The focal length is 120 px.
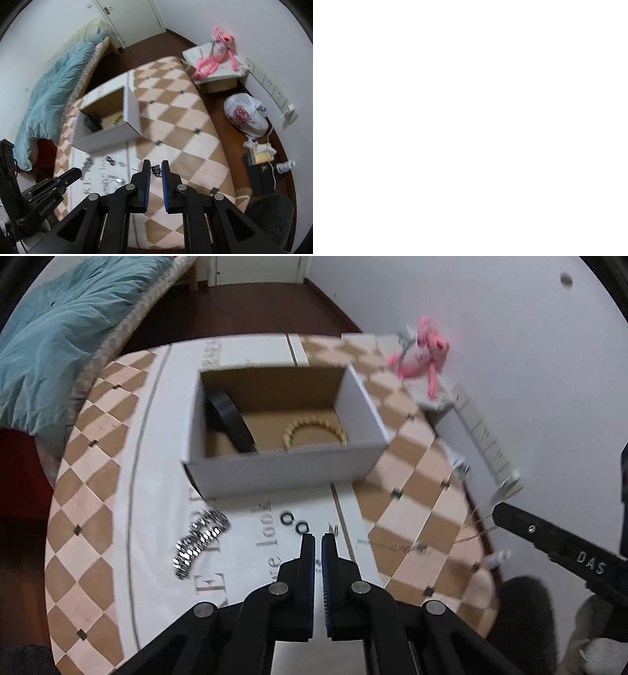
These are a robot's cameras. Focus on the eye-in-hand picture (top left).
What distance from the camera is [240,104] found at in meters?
0.516

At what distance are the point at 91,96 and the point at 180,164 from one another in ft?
1.547

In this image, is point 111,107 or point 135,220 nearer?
point 135,220

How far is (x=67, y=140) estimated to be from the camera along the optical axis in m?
0.393

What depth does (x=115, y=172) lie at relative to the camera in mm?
258

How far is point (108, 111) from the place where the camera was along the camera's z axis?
1.131 feet

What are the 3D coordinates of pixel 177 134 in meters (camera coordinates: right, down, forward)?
(0.046, 0.002, 0.249)

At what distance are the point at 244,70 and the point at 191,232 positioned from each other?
0.833 m

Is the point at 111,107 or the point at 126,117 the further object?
the point at 111,107

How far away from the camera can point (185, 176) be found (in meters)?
0.205

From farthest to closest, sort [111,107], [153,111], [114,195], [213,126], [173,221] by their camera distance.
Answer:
[111,107], [153,111], [213,126], [173,221], [114,195]

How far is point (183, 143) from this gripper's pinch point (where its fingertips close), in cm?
12.0

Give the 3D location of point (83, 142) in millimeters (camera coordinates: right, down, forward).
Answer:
(-172, 22, 251)

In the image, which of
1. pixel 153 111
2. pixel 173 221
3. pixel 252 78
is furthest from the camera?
pixel 252 78

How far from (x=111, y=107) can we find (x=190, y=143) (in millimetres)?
240

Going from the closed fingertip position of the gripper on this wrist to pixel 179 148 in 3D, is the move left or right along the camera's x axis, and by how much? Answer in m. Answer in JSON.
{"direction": "right", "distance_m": 0.046}

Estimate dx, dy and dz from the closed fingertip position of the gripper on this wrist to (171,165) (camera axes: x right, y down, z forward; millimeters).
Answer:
(30, 26, 93)

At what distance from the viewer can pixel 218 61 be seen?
2.075ft

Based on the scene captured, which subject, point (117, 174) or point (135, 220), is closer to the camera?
point (135, 220)

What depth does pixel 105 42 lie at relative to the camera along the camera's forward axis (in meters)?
1.297

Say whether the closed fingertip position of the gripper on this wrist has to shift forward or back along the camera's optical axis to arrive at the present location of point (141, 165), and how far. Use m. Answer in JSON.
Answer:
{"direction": "forward", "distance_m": 0.116}

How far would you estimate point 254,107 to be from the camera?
0.456 metres

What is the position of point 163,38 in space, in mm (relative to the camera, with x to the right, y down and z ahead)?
(133, -1636, 1622)

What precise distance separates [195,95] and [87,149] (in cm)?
31.7

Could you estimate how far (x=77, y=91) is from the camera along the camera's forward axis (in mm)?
670

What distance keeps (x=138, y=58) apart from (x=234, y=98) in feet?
4.567

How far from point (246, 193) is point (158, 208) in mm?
217
